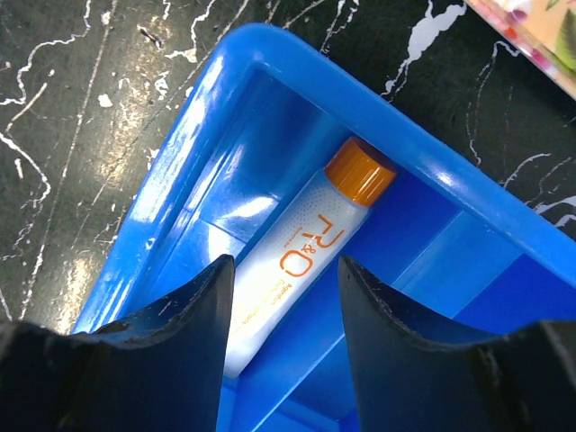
* **the cap lateral offset from jaws (centimeters; positive means right):** +3
* **Euclidean distance to the blue bin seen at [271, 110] from fingertips (centimeters):** 7
